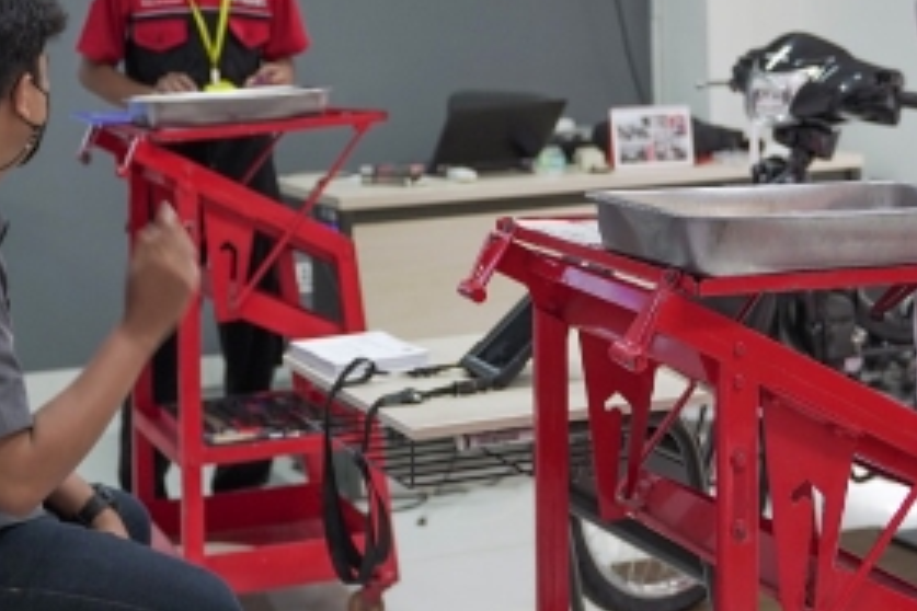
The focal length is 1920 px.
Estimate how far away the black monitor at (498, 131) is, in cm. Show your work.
Edges: (432, 166), (565, 100)
Actual span ≈ 43.5 cm
Span in pixels = √((565 - 432)² + (166 - 100)²) = 148 px
Distance = focal length × actual span / span in pixels = 1920 × 43.5 / 148 = 564.3 cm
